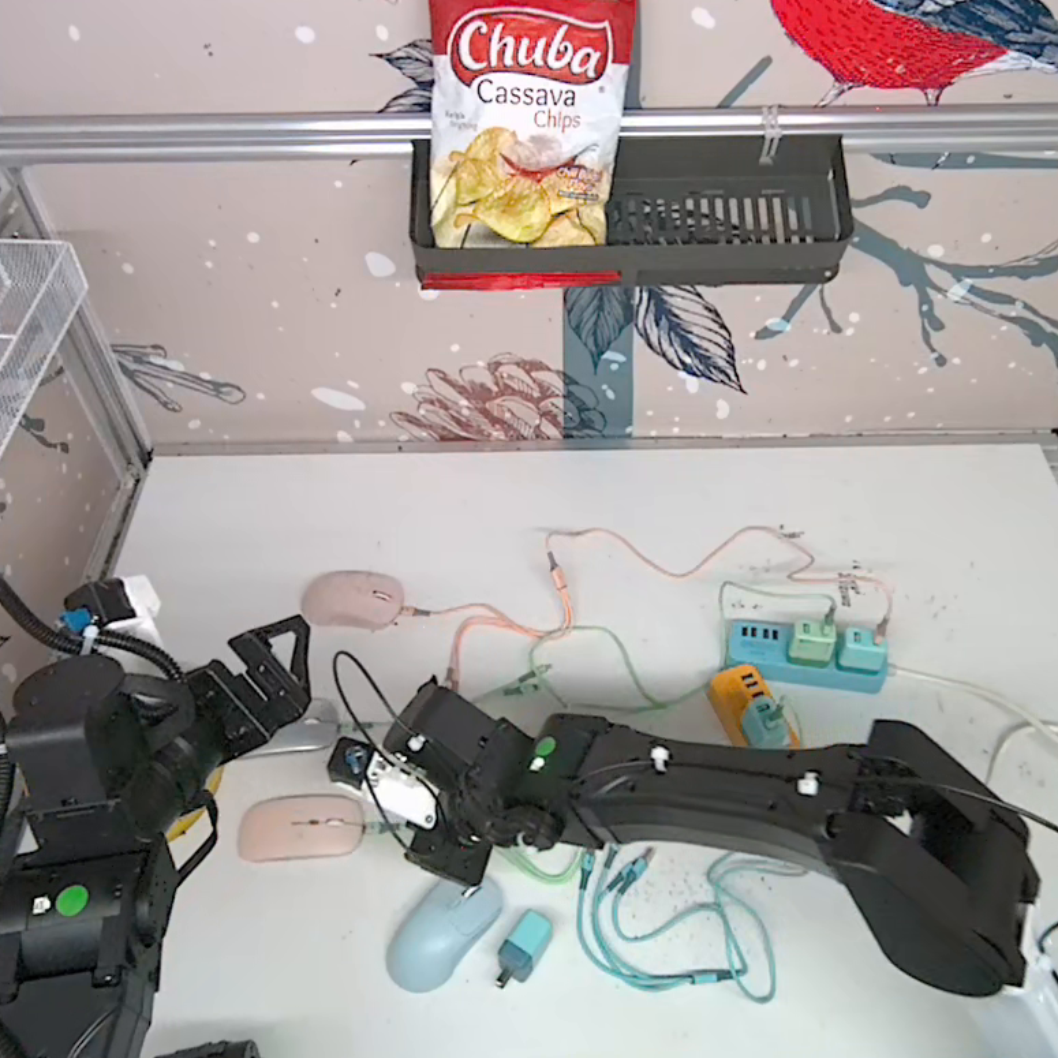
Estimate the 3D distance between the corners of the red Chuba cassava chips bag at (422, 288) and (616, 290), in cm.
18.0
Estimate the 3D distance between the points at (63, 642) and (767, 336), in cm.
84.6
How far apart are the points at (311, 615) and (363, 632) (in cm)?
5.8
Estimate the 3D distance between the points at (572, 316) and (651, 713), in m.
0.469
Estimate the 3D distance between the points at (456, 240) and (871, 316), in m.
0.527
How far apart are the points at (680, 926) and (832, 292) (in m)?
0.701
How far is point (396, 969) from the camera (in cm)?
83.5
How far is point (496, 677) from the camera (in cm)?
100.8
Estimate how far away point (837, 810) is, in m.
0.517
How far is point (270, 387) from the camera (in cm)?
121.5
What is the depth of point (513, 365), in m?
1.201
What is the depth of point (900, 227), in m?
1.060
